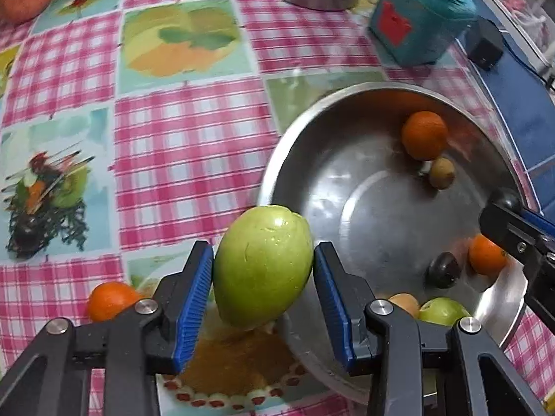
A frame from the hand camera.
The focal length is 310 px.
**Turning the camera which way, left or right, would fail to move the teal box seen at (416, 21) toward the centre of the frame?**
left

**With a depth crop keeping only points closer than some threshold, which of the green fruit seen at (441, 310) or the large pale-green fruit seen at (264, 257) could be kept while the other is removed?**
the large pale-green fruit

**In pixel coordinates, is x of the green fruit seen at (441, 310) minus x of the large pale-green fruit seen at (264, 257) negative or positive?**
positive

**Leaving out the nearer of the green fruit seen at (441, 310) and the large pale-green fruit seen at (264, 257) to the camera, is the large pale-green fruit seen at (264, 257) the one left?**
no

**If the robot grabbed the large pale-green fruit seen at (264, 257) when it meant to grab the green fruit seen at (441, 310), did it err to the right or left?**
left

